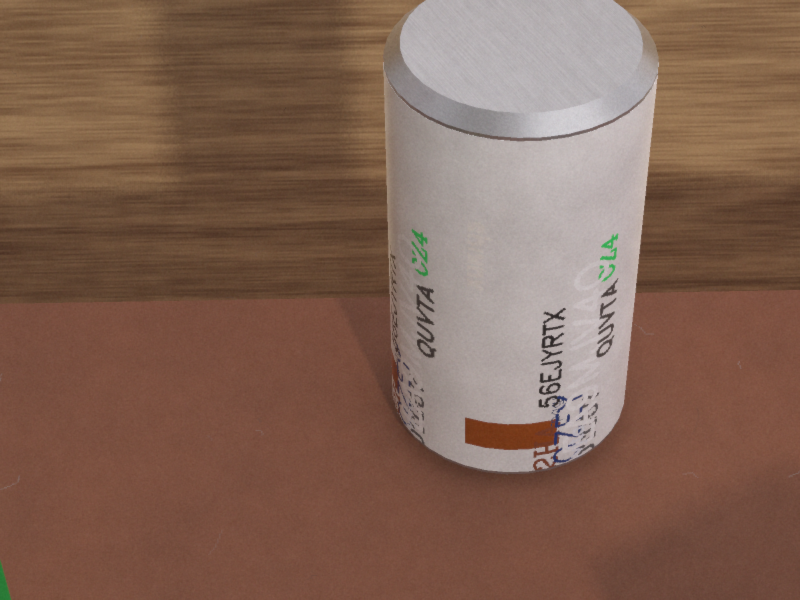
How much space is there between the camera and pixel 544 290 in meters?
0.422

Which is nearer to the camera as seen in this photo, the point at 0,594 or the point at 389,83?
the point at 0,594

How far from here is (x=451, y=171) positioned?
402mm

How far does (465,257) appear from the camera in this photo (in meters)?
0.418

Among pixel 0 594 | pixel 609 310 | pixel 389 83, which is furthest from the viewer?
pixel 609 310

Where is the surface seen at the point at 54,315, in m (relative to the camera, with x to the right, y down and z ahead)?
(-0.105, 0.005, 0.522)

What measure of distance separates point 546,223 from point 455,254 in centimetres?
2.5

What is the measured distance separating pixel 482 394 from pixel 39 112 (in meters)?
0.411

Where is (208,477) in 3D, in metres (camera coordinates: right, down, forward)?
(-0.053, 0.049, 0.473)

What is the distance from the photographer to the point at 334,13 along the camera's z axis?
760mm

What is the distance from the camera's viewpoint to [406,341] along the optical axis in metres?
0.456

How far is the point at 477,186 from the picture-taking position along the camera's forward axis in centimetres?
40.1

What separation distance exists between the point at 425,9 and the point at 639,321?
0.139 m

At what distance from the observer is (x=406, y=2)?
0.757m

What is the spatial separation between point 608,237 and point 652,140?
40.0 cm

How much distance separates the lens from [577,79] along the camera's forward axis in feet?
1.309

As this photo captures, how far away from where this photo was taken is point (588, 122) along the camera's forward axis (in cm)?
39.2

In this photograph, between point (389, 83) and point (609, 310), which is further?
point (609, 310)

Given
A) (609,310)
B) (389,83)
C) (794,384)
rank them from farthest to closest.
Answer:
(794,384) → (609,310) → (389,83)

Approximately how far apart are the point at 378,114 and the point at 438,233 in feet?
1.269

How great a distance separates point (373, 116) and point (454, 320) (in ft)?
1.235

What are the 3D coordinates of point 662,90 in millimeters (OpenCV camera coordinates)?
(120, -96, 790)
